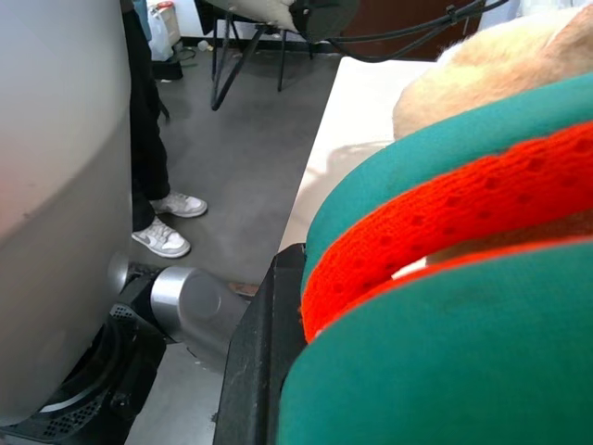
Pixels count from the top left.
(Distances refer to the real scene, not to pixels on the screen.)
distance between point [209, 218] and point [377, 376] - 1.31 meters
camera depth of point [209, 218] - 1.32 meters
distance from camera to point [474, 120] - 0.06 meters
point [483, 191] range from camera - 0.05 meters
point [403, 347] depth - 0.05 meters
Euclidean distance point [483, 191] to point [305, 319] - 0.03 meters
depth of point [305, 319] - 0.06 meters
